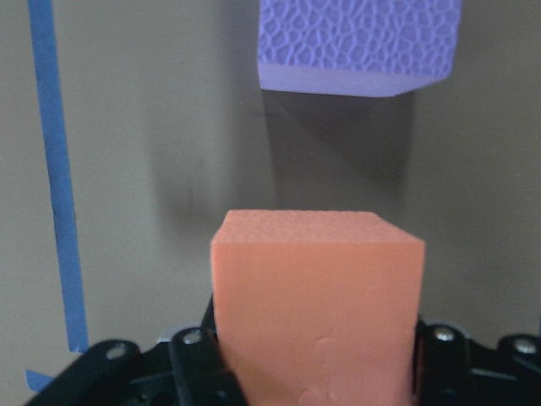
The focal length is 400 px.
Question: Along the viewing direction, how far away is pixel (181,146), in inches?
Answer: 7.2 in

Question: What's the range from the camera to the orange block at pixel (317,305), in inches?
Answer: 4.2 in

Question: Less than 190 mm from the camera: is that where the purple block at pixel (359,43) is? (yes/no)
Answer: yes

